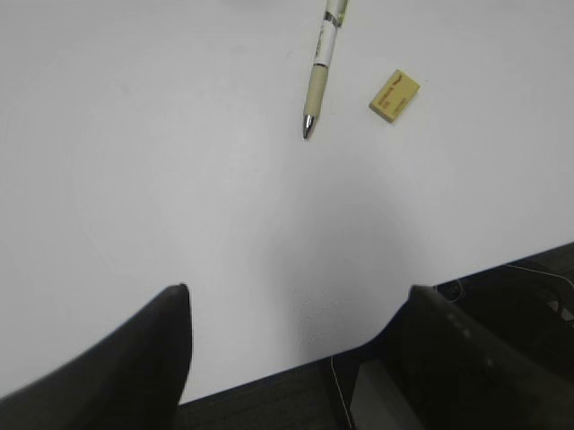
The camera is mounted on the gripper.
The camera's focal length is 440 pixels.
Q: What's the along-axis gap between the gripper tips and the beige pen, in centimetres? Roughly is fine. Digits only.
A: 21
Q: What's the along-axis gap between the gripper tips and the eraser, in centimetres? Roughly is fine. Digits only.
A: 20
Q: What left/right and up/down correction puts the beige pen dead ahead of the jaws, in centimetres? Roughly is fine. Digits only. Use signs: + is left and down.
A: [-2, -5]
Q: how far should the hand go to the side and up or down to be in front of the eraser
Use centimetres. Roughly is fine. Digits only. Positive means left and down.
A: [-7, -4]
